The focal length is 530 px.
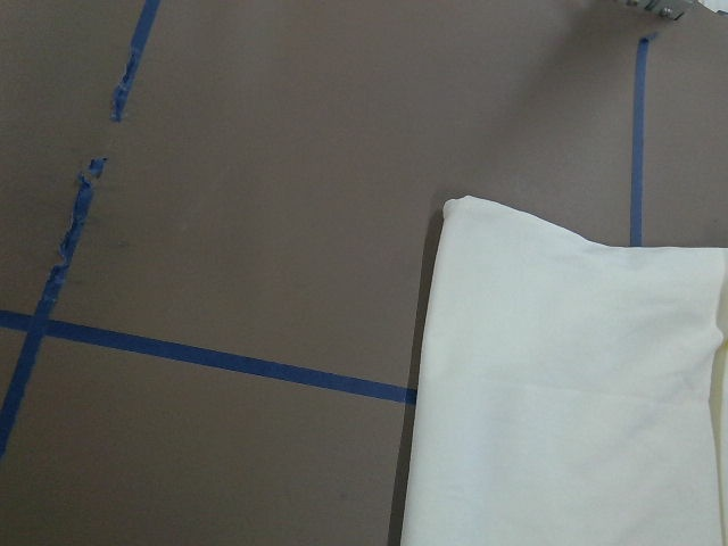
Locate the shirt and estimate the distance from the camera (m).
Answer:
(569,387), 0.371 m

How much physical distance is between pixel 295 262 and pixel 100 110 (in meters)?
0.167

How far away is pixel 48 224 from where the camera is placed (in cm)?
33.4

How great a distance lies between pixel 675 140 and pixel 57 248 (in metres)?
0.481

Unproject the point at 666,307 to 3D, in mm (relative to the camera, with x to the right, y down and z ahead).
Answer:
(231, 24, 406)

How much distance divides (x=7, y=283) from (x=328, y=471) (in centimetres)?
22.8

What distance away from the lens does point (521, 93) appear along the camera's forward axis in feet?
1.407

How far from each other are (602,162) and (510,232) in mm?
109

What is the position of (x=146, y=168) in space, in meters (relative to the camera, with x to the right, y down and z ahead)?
(-0.146, -0.072, 0.355)

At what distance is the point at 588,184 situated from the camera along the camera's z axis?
421 millimetres

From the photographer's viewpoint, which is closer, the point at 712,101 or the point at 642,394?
the point at 642,394

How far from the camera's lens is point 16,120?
0.346 m

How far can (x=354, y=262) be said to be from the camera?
0.367 m

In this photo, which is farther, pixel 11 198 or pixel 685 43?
pixel 685 43

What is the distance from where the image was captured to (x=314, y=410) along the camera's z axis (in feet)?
1.104

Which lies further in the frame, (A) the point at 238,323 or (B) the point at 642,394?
(B) the point at 642,394

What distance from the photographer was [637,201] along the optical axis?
42.5 centimetres

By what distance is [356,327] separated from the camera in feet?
1.166
